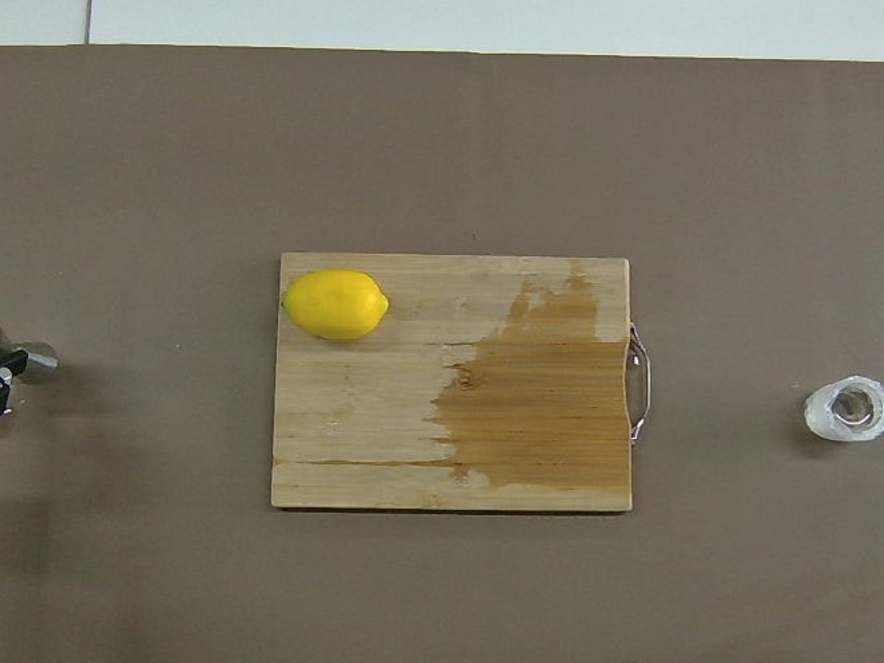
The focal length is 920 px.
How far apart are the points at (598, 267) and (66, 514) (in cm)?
55.2
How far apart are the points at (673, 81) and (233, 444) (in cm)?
56.8
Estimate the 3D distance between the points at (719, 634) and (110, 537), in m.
0.57
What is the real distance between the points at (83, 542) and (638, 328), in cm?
56.0
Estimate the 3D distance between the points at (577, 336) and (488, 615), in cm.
27.6
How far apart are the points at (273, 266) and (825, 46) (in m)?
0.60
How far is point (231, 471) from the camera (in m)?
0.87
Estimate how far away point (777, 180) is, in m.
0.93
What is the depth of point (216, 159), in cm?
91.7
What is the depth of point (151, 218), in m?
0.90
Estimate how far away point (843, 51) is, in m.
0.94
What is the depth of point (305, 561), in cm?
86.0
